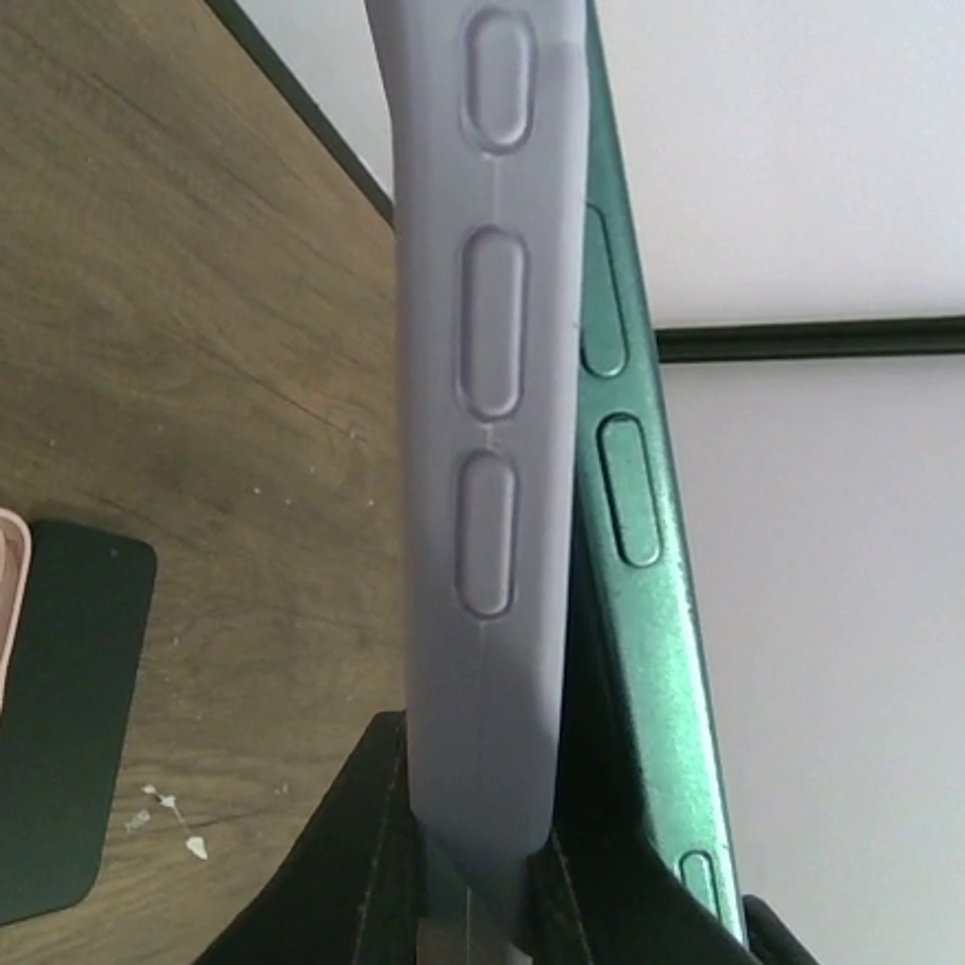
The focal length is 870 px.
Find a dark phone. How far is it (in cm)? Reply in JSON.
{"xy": [45, 816], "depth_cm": 32.7}
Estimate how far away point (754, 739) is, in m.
0.780
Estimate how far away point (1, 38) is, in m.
0.319
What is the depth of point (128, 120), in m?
0.384
